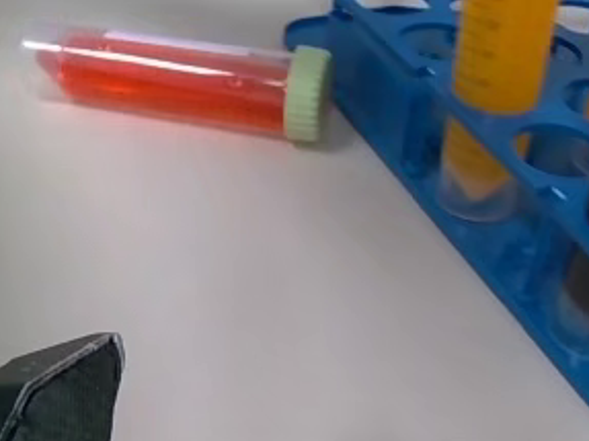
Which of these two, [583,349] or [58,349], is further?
[583,349]

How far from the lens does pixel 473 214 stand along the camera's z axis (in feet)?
0.87

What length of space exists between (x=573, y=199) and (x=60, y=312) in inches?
5.76

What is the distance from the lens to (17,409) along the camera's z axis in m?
0.07

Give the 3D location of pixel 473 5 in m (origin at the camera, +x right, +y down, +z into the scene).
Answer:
(0.052, -0.063, 0.243)

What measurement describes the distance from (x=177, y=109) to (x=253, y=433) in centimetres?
14.9

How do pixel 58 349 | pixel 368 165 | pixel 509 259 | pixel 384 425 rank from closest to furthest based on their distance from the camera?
1. pixel 58 349
2. pixel 384 425
3. pixel 509 259
4. pixel 368 165

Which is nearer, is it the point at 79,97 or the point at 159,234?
the point at 159,234

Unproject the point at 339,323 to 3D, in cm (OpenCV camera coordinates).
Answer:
(1.3, 3.0, 23.7)

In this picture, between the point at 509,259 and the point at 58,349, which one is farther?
the point at 509,259

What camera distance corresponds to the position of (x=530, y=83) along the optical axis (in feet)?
0.82

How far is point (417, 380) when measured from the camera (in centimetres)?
22.1

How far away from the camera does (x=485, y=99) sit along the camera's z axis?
0.826 feet

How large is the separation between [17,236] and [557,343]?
16.7 centimetres

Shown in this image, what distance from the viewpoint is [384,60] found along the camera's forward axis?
11.25 inches

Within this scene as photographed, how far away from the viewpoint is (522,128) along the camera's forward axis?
0.25 m

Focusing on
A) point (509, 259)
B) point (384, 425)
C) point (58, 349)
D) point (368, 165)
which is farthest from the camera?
point (368, 165)

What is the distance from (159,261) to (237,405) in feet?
0.20

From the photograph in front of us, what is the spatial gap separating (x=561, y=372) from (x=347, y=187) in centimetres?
10.2

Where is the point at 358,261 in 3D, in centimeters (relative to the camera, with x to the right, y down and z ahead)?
(2.0, 1.4, 26.0)

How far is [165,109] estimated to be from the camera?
0.31 meters

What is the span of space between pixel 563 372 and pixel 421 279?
0.05m

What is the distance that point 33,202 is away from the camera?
0.27m
